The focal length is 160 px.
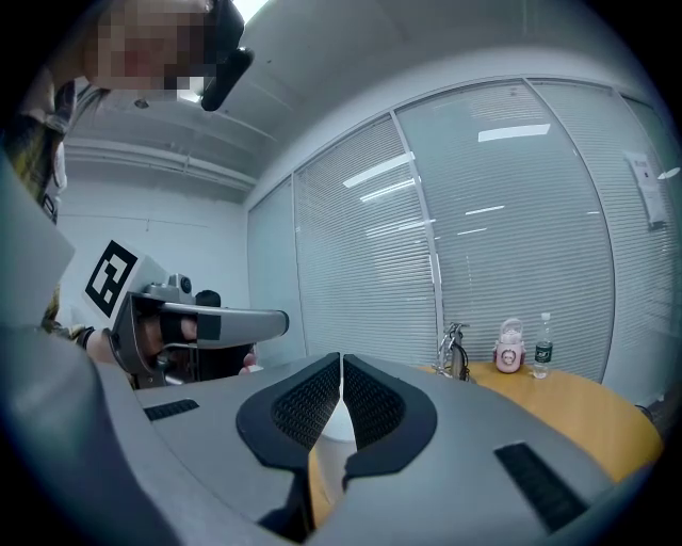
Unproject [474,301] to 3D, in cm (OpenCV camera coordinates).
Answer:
(62.3, 13.4, 63.4)

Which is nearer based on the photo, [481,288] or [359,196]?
[481,288]

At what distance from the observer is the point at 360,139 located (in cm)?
100.0

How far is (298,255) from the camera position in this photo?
133.7 centimetres

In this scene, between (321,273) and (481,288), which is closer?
(481,288)

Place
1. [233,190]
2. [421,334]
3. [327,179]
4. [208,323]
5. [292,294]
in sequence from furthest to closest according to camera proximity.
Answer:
[233,190] > [292,294] > [327,179] > [421,334] > [208,323]

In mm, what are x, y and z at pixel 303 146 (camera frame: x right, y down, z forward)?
(-398, -1265, 1353)

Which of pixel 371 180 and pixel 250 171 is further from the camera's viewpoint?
pixel 250 171

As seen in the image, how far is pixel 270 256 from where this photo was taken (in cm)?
160.2

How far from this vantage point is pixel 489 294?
591 millimetres

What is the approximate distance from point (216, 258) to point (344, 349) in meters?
1.901

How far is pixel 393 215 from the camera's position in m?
0.882

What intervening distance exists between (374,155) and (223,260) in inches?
80.95

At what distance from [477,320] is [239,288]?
2.342 m

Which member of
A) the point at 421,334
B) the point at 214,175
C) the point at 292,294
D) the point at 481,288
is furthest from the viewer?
the point at 214,175

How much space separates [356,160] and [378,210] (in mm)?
454

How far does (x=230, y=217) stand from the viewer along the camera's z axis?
196.0 cm

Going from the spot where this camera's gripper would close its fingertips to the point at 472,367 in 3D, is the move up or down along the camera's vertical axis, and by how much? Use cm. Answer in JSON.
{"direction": "down", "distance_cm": 33.4}

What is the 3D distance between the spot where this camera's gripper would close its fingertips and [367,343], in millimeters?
963

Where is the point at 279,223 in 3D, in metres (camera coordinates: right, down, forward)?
(-0.630, -0.493, 1.513)

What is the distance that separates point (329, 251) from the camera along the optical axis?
3.763 feet

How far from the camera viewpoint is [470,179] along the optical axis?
0.623m

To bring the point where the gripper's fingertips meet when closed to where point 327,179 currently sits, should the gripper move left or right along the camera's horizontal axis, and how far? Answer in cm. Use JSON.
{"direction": "left", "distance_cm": 11.4}

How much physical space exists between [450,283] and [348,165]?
1.029m

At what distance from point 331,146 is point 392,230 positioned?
934mm

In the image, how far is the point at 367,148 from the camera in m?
0.973

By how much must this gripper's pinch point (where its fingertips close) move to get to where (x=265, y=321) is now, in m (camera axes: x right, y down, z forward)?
(-0.058, -0.012, 0.020)
